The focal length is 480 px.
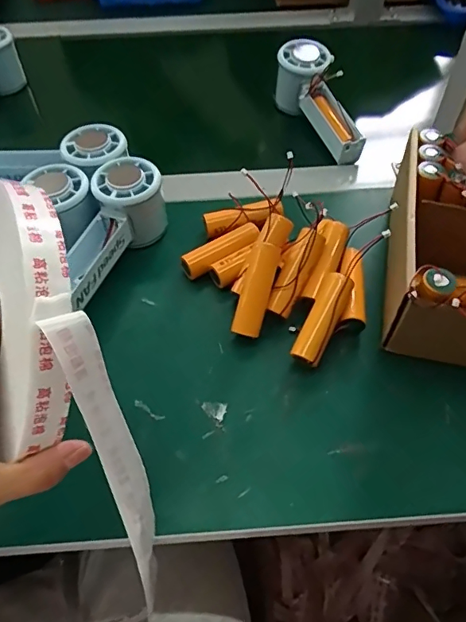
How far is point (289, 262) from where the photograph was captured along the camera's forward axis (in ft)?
1.239

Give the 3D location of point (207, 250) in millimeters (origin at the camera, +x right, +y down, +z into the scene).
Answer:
(-21, -52, 411)

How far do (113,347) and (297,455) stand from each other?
6.28 inches

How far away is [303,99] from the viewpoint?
0.518m

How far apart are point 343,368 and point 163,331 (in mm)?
143

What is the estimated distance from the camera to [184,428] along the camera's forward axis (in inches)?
13.37

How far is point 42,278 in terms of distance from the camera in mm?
215

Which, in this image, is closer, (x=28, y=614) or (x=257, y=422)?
(x=257, y=422)

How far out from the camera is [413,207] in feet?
1.161

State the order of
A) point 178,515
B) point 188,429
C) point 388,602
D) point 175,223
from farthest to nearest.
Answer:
point 388,602 > point 175,223 > point 188,429 > point 178,515

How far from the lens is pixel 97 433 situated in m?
0.227

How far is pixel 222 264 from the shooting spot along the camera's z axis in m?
0.399

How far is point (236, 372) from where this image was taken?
1.209 feet

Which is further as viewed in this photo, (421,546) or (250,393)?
(421,546)

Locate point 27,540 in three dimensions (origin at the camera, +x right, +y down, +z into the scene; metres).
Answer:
(-0.127, 0.142, 0.299)

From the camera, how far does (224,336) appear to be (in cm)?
38.5

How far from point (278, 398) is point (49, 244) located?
0.200 metres

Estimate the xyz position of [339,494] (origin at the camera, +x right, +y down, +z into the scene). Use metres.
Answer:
(0.068, 0.117, 0.310)

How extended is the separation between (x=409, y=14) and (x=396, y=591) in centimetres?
83.9

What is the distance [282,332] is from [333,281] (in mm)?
56

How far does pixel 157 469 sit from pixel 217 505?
0.049 meters

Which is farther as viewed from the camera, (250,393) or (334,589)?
(334,589)

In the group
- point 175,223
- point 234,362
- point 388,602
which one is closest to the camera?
point 234,362
